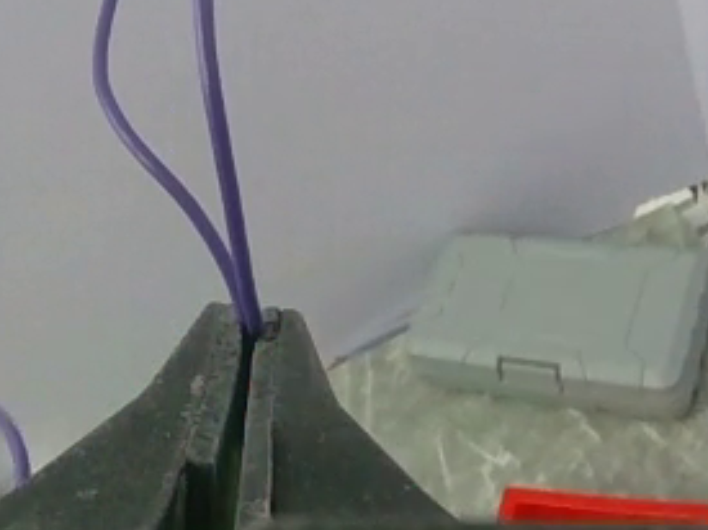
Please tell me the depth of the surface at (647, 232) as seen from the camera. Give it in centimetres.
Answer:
86.7 centimetres
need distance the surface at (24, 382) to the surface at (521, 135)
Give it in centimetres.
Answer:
40.5 centimetres
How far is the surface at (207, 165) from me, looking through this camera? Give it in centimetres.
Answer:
74.3 centimetres
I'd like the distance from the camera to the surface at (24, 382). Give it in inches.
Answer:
32.3 inches
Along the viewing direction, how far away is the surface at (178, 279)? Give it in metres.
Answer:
0.801 metres
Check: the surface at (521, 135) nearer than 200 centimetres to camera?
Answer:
yes
